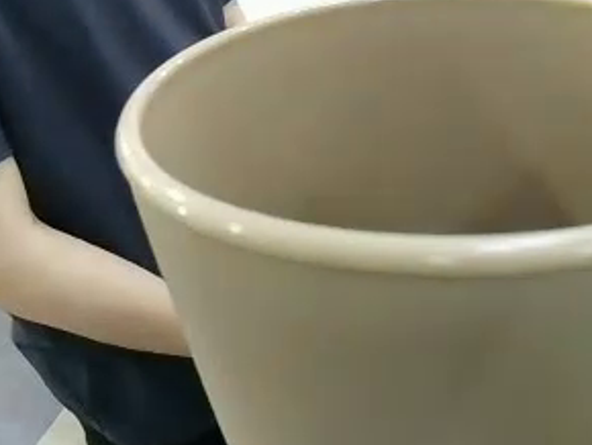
- camera-to-cup at (456, 319) distance: 5.8 cm.
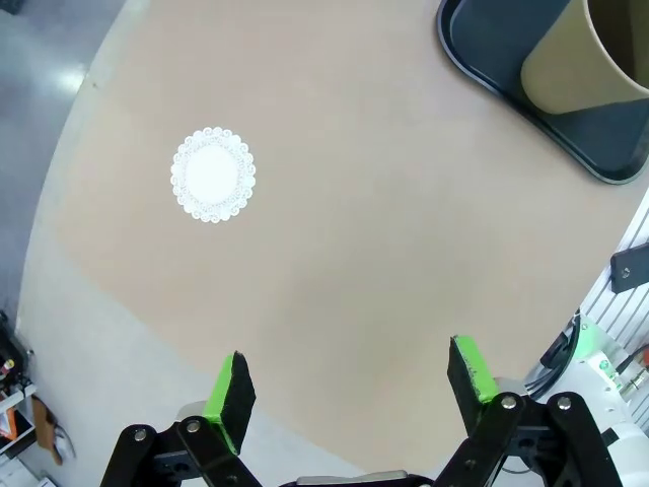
- camera-to-bare coaster at (212, 176) distance: 36.3 cm.
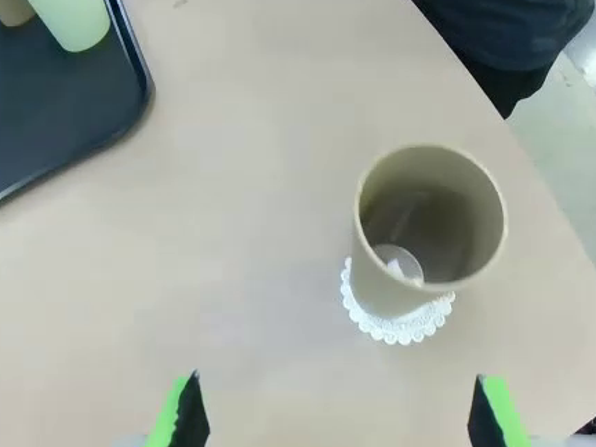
- camera-to-cup at (428, 237) distance: 37.8 cm.
